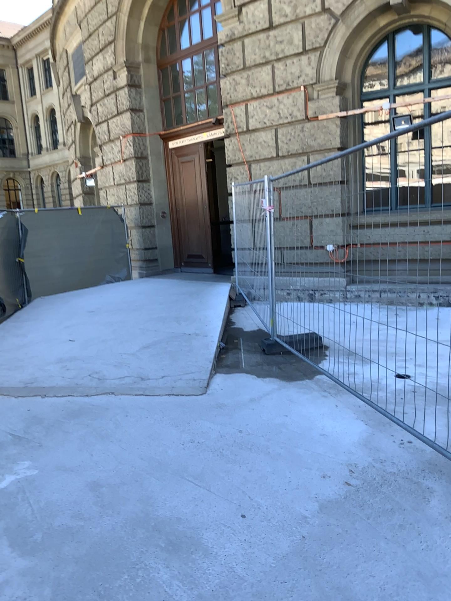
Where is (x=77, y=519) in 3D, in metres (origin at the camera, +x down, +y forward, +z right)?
(1.11, 2.53, -0.75)

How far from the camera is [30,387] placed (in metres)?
4.75

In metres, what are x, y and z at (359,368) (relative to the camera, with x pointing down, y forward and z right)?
(0.67, 4.78, 1.27)

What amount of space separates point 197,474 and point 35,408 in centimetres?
193

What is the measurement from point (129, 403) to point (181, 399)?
436mm

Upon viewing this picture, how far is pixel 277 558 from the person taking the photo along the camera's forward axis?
7.09ft

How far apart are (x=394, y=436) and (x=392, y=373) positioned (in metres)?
1.17

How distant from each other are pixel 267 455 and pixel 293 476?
12.3 inches

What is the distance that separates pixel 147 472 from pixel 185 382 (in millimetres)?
1680

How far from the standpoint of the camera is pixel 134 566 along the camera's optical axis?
215 cm

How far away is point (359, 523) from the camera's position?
239 cm

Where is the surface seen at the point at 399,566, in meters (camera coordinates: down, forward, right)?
(1.11, 2.09, 0.72)

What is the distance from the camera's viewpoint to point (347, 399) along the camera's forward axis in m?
4.16

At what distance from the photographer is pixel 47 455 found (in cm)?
330

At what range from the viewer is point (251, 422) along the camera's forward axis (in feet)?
12.1

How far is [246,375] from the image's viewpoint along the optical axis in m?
4.86

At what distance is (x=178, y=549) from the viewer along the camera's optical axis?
2.25 metres
